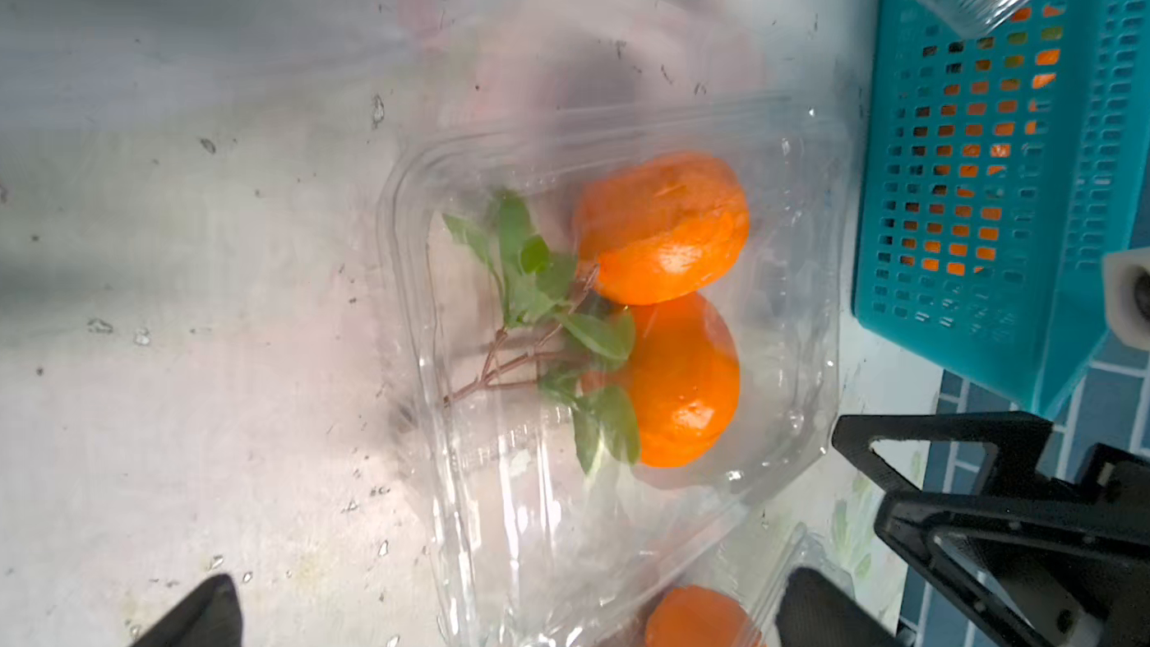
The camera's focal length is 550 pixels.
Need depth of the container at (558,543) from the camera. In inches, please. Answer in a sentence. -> The container at (558,543) appears at a camera distance of 9.4 inches.
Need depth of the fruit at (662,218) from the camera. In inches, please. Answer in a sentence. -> The fruit at (662,218) appears at a camera distance of 8.2 inches.
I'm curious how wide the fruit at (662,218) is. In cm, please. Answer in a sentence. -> The width of the fruit at (662,218) is 5.3 centimetres.
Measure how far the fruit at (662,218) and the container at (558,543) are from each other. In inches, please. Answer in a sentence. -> distance from the fruit at (662,218) to the container at (558,543) is roughly 5.4 inches
